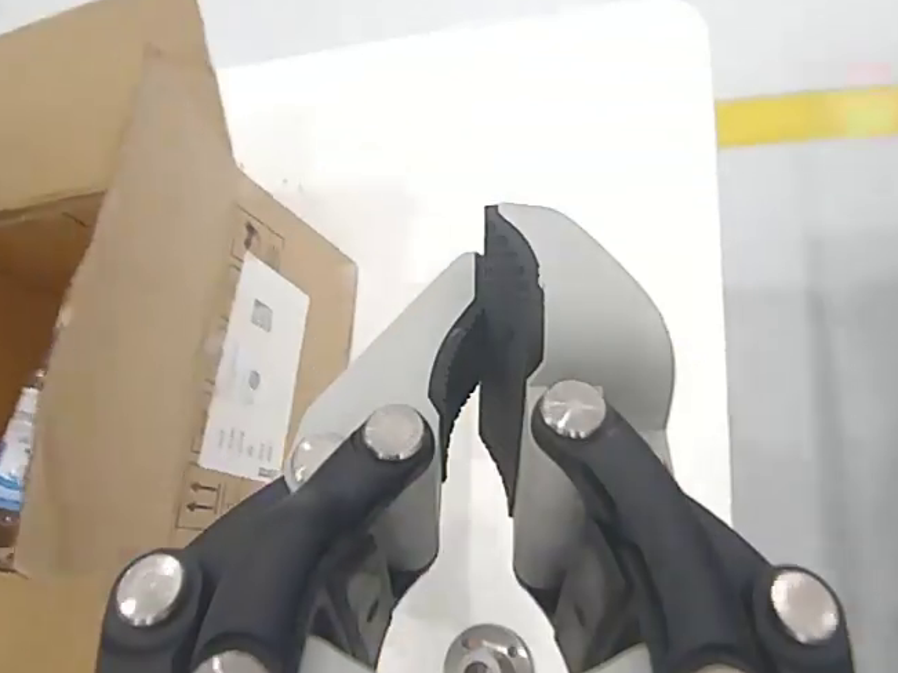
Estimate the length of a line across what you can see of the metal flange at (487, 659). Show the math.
Actual size ≈ 5.6 cm
Opposite edges: (444, 659), (533, 659)
Size in pixels = 533 - 444 = 89 px
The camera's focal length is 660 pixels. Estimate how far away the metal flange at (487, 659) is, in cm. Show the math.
Depth = focal length * actual size / size in pixels = 660 * 5.6 / 89 = 41.5 cm
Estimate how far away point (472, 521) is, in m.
0.438
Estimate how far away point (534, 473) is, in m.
0.088
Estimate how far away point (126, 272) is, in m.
0.284
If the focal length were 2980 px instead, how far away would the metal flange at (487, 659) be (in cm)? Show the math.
Depth = focal length * actual size / size in pixels = 2980 * 5.6 / 89 = 187.5 cm
